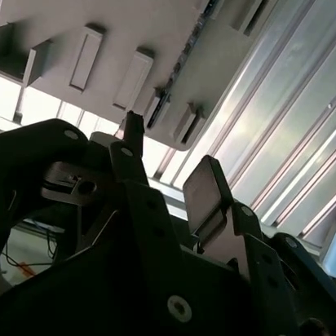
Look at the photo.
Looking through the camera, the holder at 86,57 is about 279 millimetres away.
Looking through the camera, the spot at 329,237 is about 386 millimetres away.
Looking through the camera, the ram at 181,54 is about 288 millimetres away.
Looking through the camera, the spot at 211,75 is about 300 millimetres away.
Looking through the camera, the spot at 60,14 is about 268 millimetres away.
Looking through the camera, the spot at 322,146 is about 348 millimetres away.
